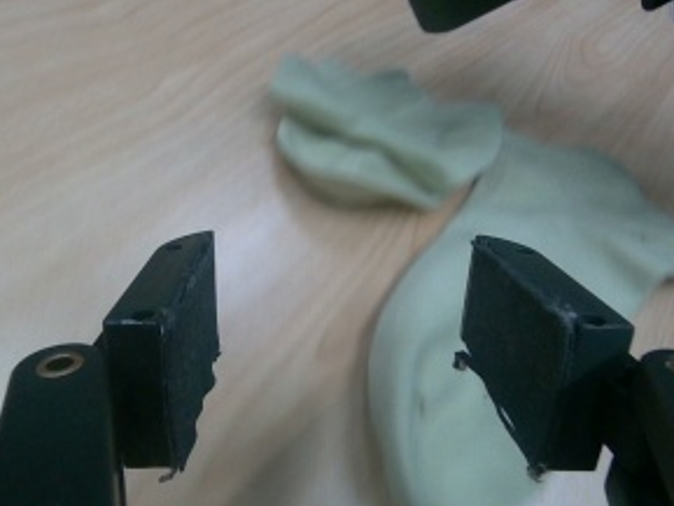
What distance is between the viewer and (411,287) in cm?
16.8

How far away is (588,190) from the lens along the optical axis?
231 millimetres

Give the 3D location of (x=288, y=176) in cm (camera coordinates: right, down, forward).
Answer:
(-2.0, -3.1, 20.1)

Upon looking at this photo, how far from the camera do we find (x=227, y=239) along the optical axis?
6.93 inches

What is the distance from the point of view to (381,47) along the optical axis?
0.274m

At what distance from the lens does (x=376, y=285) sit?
180 mm

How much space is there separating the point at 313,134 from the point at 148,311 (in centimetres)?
15.6

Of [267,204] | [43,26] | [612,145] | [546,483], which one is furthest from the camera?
[612,145]

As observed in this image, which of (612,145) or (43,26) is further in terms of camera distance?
(612,145)

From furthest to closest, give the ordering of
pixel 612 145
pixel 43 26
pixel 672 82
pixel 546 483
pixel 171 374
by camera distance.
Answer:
1. pixel 672 82
2. pixel 612 145
3. pixel 43 26
4. pixel 546 483
5. pixel 171 374

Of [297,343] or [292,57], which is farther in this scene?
[292,57]

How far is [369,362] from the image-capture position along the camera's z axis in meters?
0.154

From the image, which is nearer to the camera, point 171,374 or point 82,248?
point 171,374

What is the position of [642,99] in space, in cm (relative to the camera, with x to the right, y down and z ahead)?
(17.6, -8.9, 30.7)

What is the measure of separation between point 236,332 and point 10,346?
0.064 metres

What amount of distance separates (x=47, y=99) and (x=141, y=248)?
8.4 cm

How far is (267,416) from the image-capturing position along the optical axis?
143 mm

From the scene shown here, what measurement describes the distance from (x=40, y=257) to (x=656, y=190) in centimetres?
27.0

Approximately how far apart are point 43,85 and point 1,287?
0.097 m

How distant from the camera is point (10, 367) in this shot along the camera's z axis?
132mm

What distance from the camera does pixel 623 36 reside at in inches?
13.94

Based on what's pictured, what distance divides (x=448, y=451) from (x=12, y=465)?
0.406ft

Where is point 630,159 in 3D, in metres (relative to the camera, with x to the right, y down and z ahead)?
(0.147, -0.047, 0.266)
